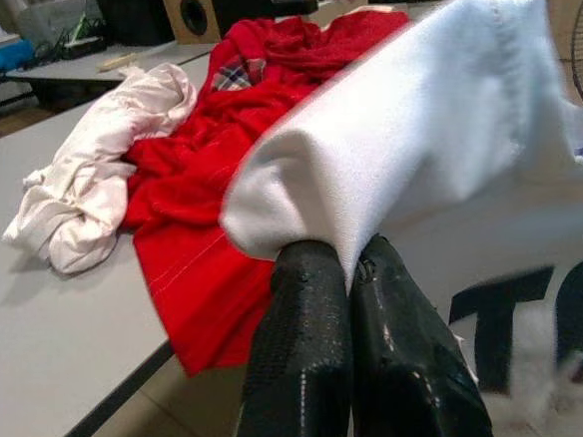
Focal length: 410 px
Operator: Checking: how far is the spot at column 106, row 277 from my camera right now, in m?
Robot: Estimated at 0.369 m.
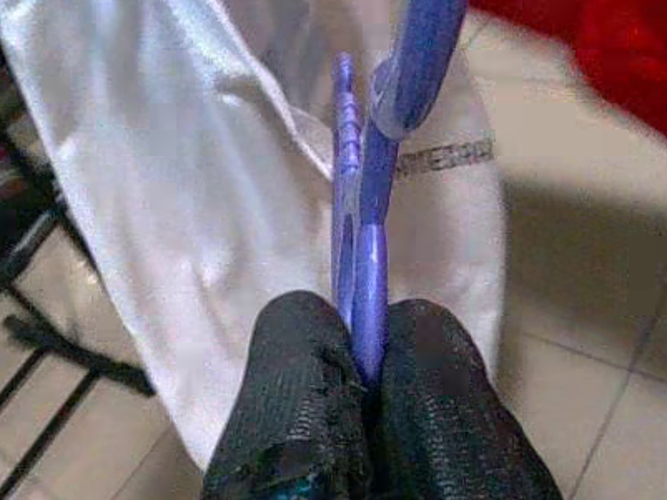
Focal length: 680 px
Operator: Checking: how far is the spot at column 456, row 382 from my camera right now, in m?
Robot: Estimated at 0.070 m.
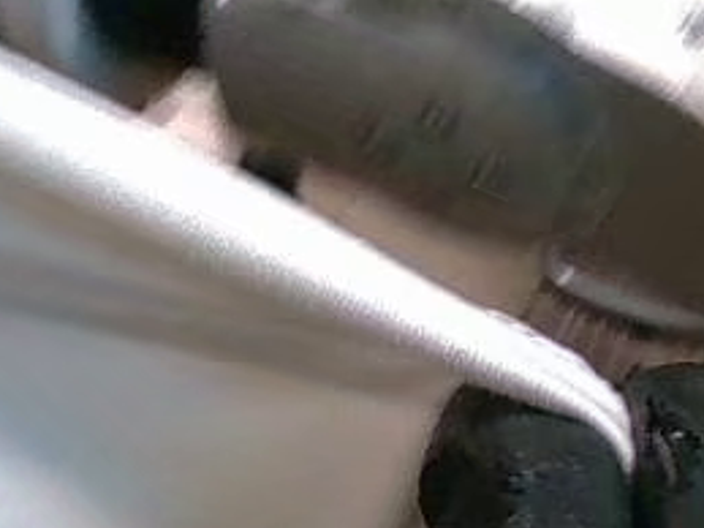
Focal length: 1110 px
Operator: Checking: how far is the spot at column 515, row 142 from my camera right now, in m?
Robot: Estimated at 0.135 m.
